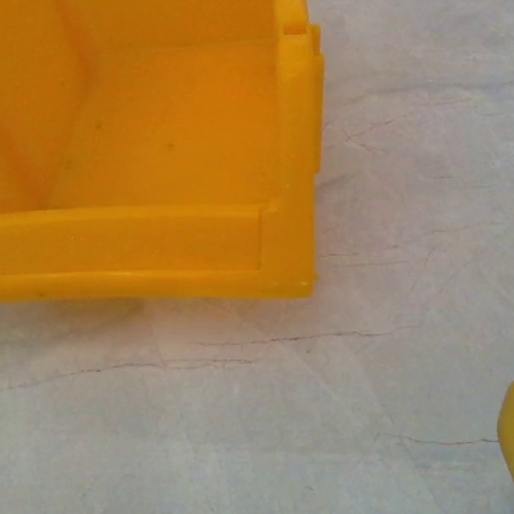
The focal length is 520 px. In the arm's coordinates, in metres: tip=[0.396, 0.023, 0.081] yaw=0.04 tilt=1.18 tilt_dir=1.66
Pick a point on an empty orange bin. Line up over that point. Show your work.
Empty orange bin: pixel (129, 147)
Going straight down, the gripper lands at: (266, 503)
Gap right in the image ≈ -0.054 m
Gap up in the image ≈ 0.146 m
Image right, in the arm's axes = (cos(yaw), sin(yaw)) = (cos(0.04), sin(0.04)) = (0.999, 0.040)
Image up, in the arm's axes = (-sin(yaw), cos(yaw)) = (-0.040, 0.999)
Move = gap right · image right + gap up · image up = -0.054 · (0.999, 0.040) + 0.146 · (-0.040, 0.999) = (-0.060, 0.144) m
Goal = tip + move = (0.396, 0.023) + (-0.060, 0.144) = (0.336, 0.167) m
Length of the move = √((-0.060)² + 0.144²) = 0.156 m
Already lined up (within 0.02 m)? 0.156 ≥ 0.02, so no
